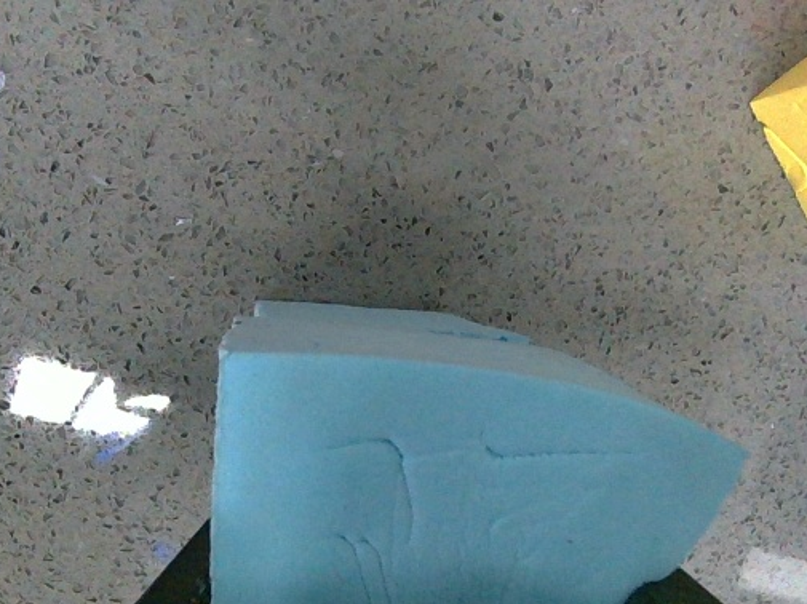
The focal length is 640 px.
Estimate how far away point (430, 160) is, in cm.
18.5
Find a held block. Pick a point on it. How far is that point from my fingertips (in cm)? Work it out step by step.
Where the fingertips would meet: pixel (410, 509), depth: about 10.2 cm
Held block: pixel (443, 560), depth: about 7.1 cm
Ahead = object depth - fingertip depth = 7.1 - 10.2 = -3.1 cm
Right of the fingertips: about 0.1 cm
Down from the fingertips: about 0.0 cm
Straight-line distance = sqrt(ahead^2 + right^2 + down^2) = sqrt((-3.1)^2 + 0.1^2 + 0.0^2) = 3.1 cm
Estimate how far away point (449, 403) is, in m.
0.068
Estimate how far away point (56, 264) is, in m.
0.173
